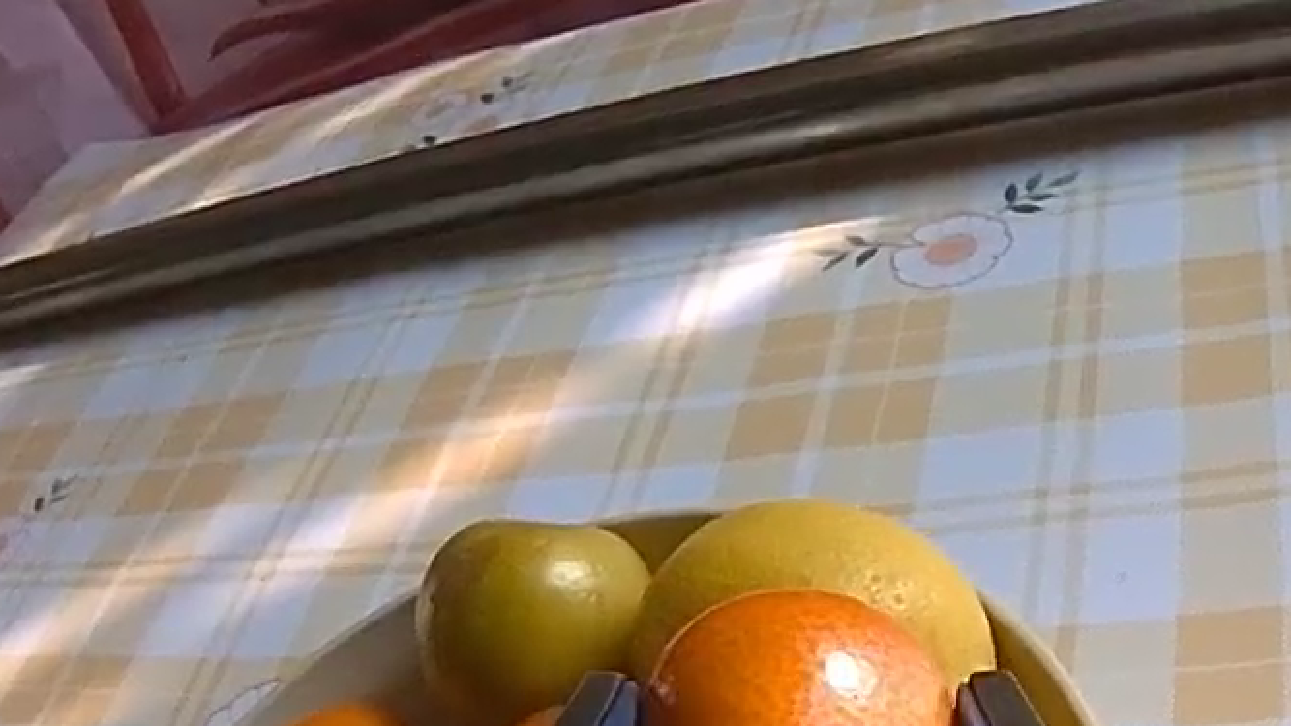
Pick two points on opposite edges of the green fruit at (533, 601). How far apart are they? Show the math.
Physical size ≈ 4.5 cm
Opposite edges: (424, 672), (626, 542)
Size in pixels = √((626 - 424)² + (672 - 542)²) = 240 px
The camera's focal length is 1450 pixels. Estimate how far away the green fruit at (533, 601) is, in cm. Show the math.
Depth = focal length × physical size / size in pixels = 1450 × 4.5 / 240 = 27.2 cm
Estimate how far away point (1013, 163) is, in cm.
38.4
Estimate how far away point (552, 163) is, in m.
0.43
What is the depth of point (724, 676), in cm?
13.4
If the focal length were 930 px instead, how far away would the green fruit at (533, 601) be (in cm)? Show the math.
Depth = focal length × physical size / size in pixels = 930 × 4.5 / 240 = 17.4 cm
